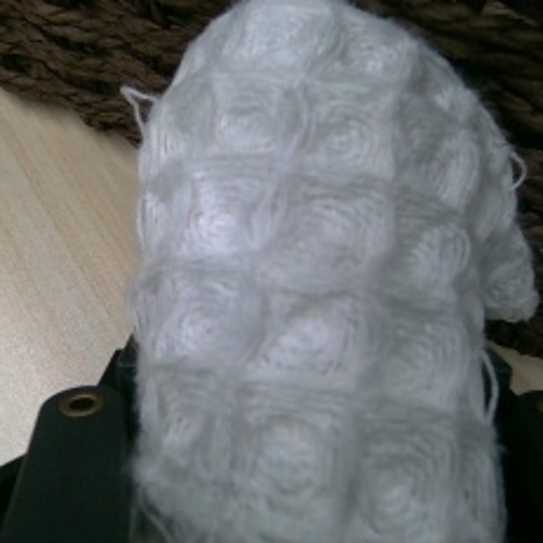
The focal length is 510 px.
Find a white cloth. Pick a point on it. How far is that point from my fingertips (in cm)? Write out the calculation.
Where the fingertips would meet: at (279, 311), depth ≈ 11.2 cm
White cloth: at (316, 292), depth ≈ 6.3 cm
Forward = object depth - fingertip depth = 6.3 - 11.2 = -4.9 cm
Right of the fingertips ≈ 0.1 cm
Down from the fingertips ≈ -0.5 cm
Distance = √(forward² + right² + down²) = √((-4.9)² + 0.1² + (-0.5)²) = 4.9 cm
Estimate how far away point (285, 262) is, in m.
0.065
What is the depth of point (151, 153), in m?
0.078
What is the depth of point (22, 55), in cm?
12.6
